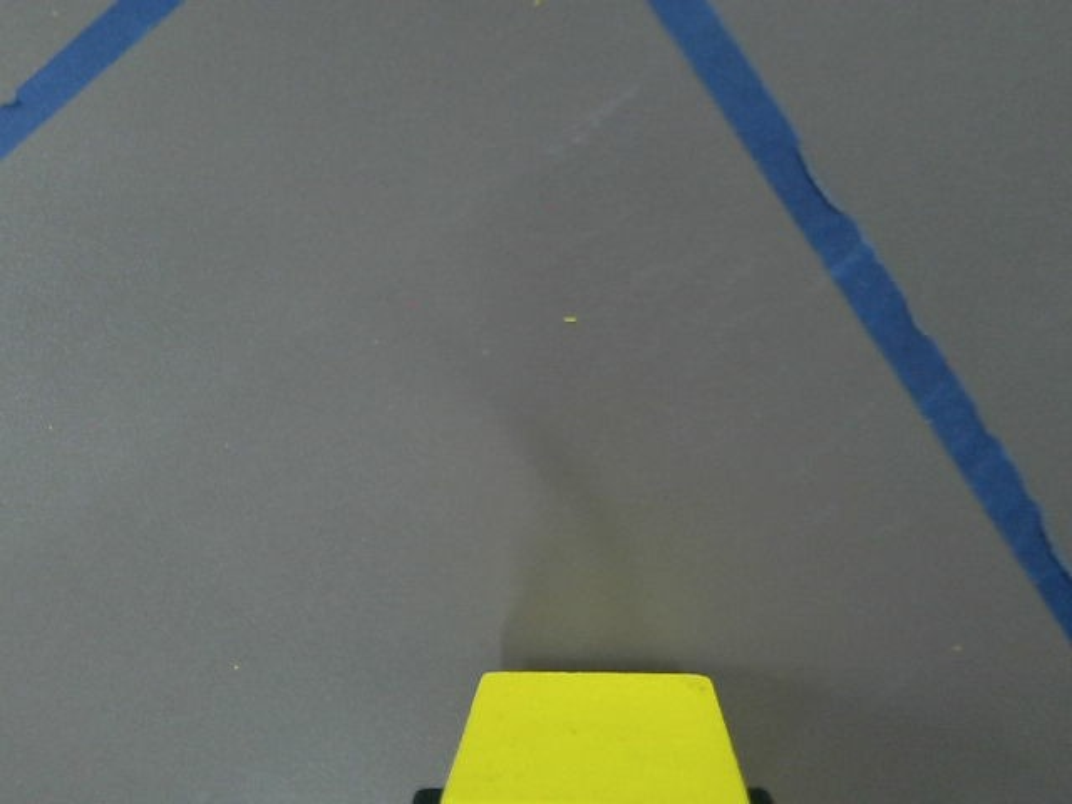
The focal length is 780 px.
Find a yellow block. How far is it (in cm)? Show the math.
Position in the image: (553, 737)
Edge pixels: (463, 738), (727, 738)
Apparent size = 727 − 463 = 264 px
Physical size ≈ 5.0 cm
Distance from the camera = focal length × physical size ÷ apparent size = 780 × 5.0 ÷ 264 = 14.8 cm
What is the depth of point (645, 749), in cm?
14.4
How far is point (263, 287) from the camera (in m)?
0.183
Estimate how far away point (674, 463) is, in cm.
17.7
